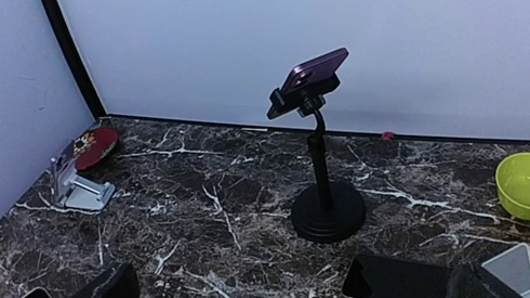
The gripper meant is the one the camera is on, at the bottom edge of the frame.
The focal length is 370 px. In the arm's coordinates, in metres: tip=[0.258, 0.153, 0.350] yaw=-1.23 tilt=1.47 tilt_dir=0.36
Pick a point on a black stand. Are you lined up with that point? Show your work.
Black stand: at (328, 212)
Spot straight below the gripper: below the picture
Offset right in the picture: about -0.003 m
Offset up in the picture: about 0.308 m
Picture right, in the arm's axes = (cos(yaw), sin(yaw)) = (cos(-1.23), sin(-1.23)) = (0.334, -0.942)
Picture up, in the arm's axes = (-sin(yaw), cos(yaw)) = (0.942, 0.334)
Move = offset right * picture right + offset up * picture up = -0.003 * (0.334, -0.942) + 0.308 * (0.942, 0.334) = (0.289, 0.106) m
Goal = tip + move = (0.258, 0.153) + (0.289, 0.106) = (0.547, 0.259) m
Length of the move = sqrt(0.289^2 + 0.106^2) = 0.308 m
Lined up (within 0.02 m)? 0.308 >= 0.02, so no
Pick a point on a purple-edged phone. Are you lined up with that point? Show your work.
Purple-edged phone: at (320, 67)
Spot straight below the gripper: below the picture
Offset right in the picture: about 0.014 m
Offset up in the picture: about 0.292 m
Picture right, in the arm's axes = (cos(yaw), sin(yaw)) = (cos(-1.23), sin(-1.23)) = (0.334, -0.942)
Picture up, in the arm's axes = (-sin(yaw), cos(yaw)) = (0.942, 0.334)
Move = offset right * picture right + offset up * picture up = 0.014 * (0.334, -0.942) + 0.292 * (0.942, 0.334) = (0.280, 0.084) m
Goal = tip + move = (0.258, 0.153) + (0.280, 0.084) = (0.538, 0.237) m
Length of the move = sqrt(0.280^2 + 0.084^2) = 0.292 m
Lined up (within 0.02 m)? 0.292 >= 0.02, so no
